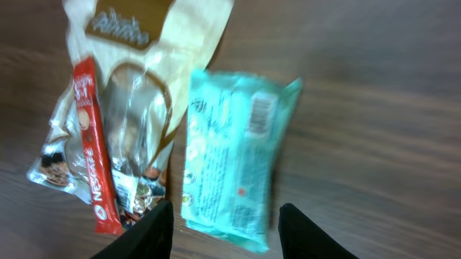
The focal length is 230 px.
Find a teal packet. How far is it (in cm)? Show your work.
Pixel: (240, 104)
Opposite edges: (214, 236), (248, 74)
Apparent span = √((248 − 214)² + (236 − 74)²) = 166 px
Actual span ≈ 12.9 cm
Distance from the camera = focal length × actual span ÷ apparent span = 230 × 12.9 ÷ 166 = 17.9 cm
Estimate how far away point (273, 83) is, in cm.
16.7
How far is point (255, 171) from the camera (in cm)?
16.4
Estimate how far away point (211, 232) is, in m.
0.185
